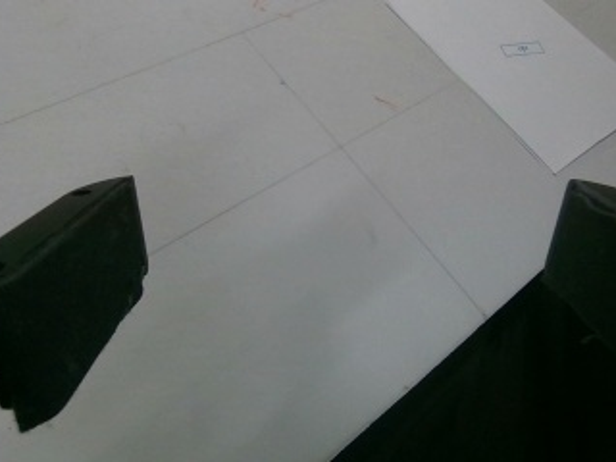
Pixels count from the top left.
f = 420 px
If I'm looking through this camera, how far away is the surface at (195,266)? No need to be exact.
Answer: 18 cm
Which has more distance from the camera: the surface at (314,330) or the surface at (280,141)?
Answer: the surface at (280,141)
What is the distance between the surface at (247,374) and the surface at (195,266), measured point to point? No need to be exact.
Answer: 5 cm
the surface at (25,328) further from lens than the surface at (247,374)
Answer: nope
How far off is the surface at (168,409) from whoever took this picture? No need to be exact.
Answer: 15 cm
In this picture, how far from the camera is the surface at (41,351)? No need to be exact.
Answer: 6 cm
